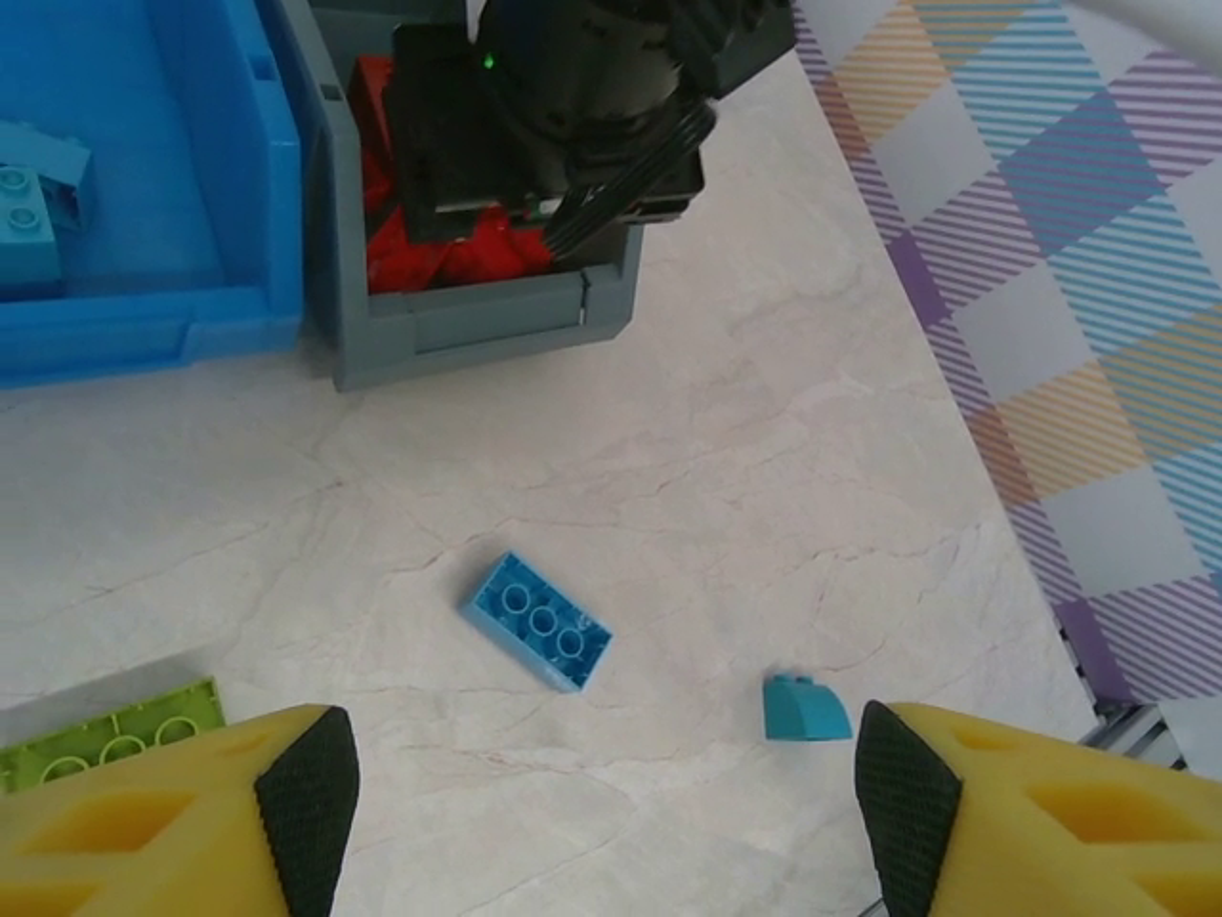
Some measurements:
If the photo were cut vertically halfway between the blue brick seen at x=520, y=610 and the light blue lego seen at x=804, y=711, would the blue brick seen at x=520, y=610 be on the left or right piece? Left.
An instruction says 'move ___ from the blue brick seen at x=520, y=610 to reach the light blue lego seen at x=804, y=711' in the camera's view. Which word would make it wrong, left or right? Left.
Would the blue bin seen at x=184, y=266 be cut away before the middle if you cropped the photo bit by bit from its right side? No.
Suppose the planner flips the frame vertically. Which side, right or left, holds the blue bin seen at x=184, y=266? Left.
